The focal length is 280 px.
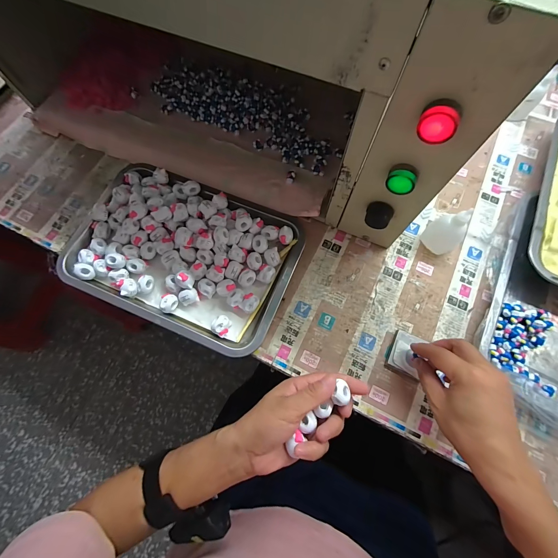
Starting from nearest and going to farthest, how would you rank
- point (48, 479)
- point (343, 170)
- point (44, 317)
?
point (343, 170) < point (48, 479) < point (44, 317)

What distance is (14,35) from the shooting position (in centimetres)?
39.3

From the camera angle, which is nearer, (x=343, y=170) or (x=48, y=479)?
(x=343, y=170)

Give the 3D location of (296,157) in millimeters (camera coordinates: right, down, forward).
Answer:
(28, -192, 434)

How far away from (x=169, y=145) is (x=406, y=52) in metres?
0.377

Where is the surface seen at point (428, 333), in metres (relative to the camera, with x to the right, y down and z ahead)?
(0.201, 0.073, 0.372)

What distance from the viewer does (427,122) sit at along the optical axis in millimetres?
211

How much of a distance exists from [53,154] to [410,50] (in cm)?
57.3

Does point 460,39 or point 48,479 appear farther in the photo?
point 48,479

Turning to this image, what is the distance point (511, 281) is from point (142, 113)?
2.115 feet

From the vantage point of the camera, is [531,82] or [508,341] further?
[508,341]

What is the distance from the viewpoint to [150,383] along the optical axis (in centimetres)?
101.5

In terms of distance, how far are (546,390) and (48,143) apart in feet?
2.747

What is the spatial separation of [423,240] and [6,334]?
1543 millimetres

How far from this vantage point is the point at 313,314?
14.84 inches

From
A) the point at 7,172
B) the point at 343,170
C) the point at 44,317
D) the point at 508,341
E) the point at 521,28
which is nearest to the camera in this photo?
the point at 521,28

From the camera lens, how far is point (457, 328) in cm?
37.4

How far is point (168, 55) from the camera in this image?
0.513 m

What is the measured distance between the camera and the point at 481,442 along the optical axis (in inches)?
9.38

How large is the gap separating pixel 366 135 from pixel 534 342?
342 millimetres

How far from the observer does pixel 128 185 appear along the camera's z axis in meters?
0.419

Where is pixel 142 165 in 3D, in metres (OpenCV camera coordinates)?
(-0.217, -0.180, 0.439)

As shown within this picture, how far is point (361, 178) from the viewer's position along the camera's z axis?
0.306 meters
